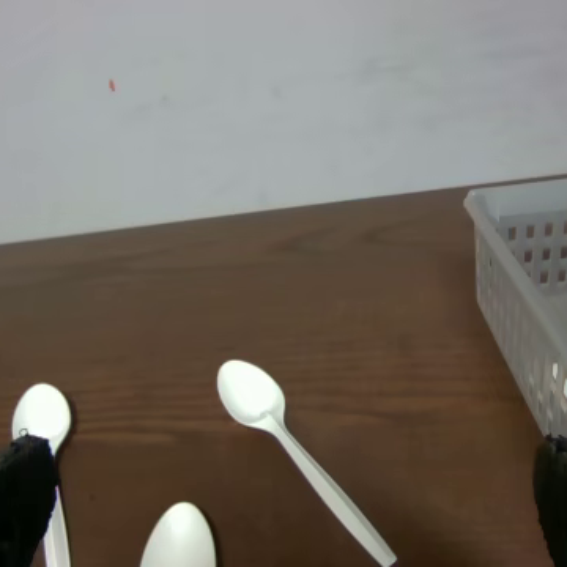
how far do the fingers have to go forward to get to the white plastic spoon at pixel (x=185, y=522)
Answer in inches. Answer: 4.4 inches
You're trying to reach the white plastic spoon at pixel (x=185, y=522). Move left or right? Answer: Left
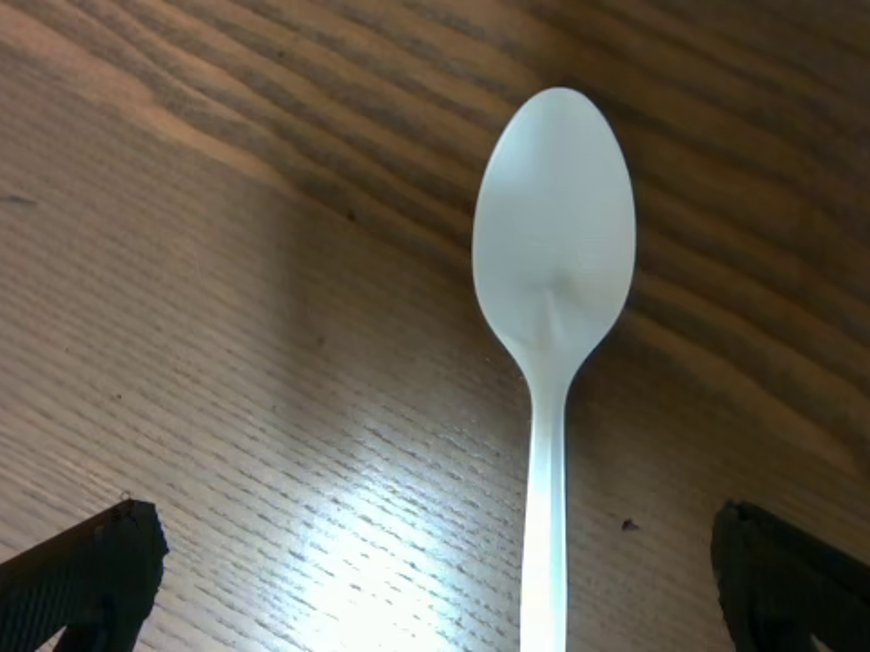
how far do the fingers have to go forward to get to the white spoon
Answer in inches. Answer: 2.7 inches
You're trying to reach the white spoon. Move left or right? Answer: Right
